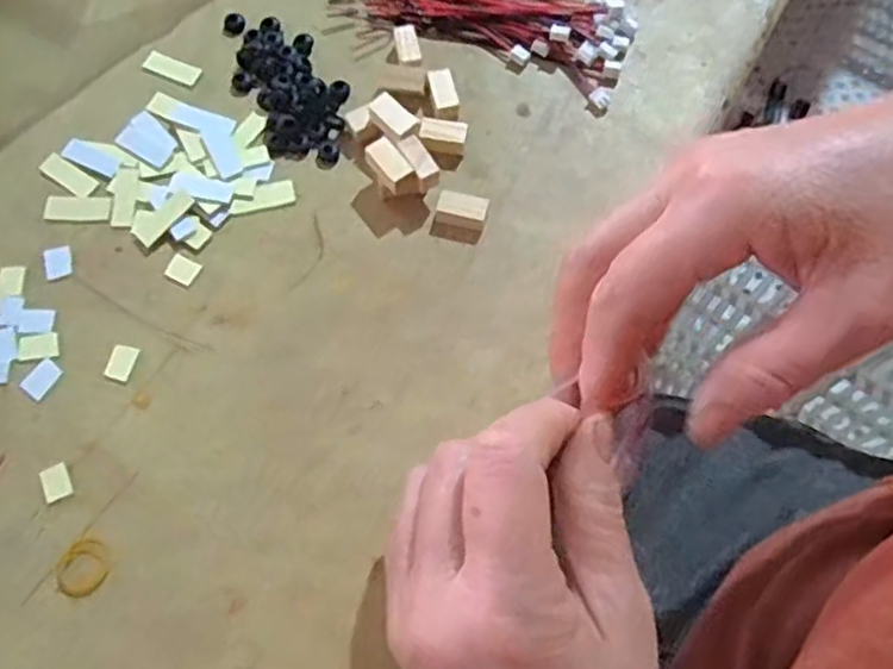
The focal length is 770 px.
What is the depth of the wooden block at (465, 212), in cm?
32.6
